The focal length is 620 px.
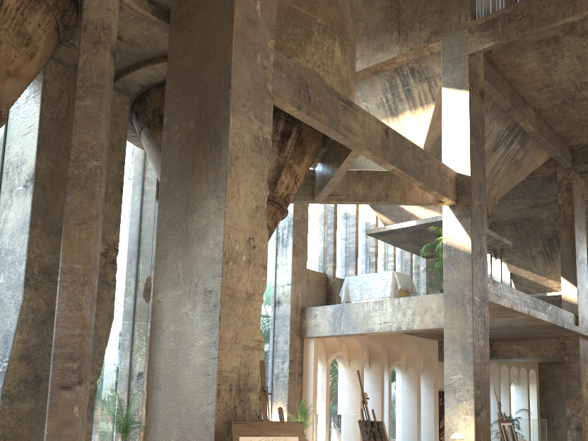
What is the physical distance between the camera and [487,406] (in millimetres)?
11349

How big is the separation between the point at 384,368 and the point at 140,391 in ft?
24.4

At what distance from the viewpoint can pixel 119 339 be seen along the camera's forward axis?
42.6 m

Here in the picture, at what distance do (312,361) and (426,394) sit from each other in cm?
593

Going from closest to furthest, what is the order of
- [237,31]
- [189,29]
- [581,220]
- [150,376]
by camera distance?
1. [150,376]
2. [237,31]
3. [189,29]
4. [581,220]

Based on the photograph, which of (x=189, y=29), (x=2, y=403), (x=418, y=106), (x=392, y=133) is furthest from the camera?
(x=418, y=106)

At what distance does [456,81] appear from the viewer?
13.0 metres

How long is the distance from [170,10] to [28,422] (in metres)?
5.50

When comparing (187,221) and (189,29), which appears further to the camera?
(189,29)

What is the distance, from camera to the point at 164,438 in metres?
6.00

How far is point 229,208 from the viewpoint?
623 centimetres

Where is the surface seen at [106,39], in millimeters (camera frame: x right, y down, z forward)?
(-2058, -1955, 7300)

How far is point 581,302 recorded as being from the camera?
1745cm

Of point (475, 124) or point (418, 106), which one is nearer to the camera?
point (475, 124)

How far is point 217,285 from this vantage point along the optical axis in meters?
6.01

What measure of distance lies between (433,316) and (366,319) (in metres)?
1.66

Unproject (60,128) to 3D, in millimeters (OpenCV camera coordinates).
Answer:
(-3221, -1244, 9009)

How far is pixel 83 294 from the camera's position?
21.2 ft

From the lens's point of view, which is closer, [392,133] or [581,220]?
[392,133]

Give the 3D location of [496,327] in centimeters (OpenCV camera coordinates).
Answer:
(528, 276, 1577)

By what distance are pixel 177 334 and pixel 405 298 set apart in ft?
25.0

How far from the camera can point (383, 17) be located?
1480 centimetres

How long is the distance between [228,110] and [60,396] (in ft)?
10.9
